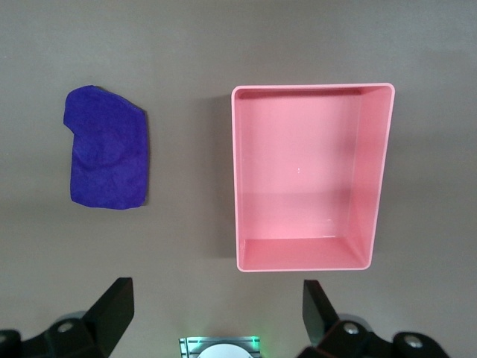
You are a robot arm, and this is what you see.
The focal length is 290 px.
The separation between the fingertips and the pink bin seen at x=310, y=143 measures 42.7 cm.
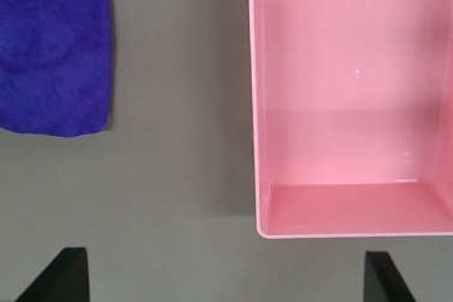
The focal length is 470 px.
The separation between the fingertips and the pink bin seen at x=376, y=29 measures 42.7 cm.
